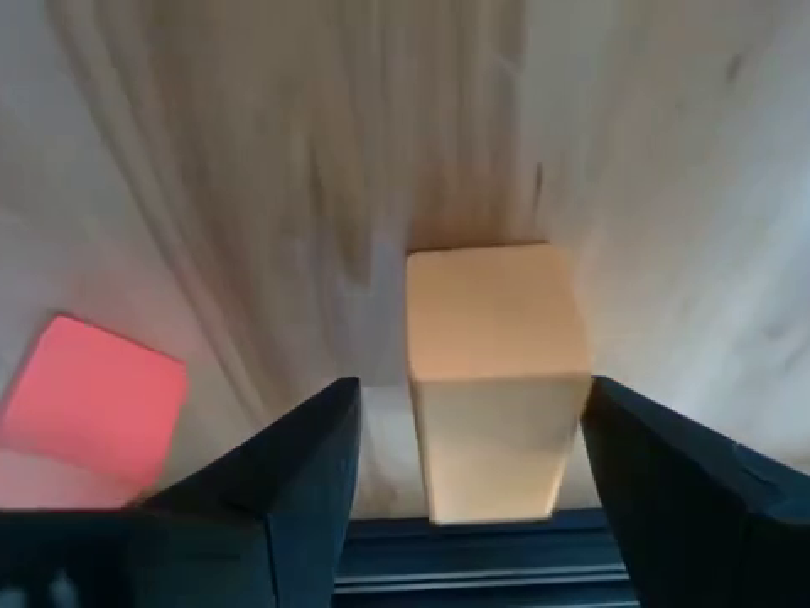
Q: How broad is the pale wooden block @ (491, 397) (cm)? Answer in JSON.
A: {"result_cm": 2.9}
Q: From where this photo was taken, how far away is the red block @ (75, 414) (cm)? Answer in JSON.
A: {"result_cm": 10.4}
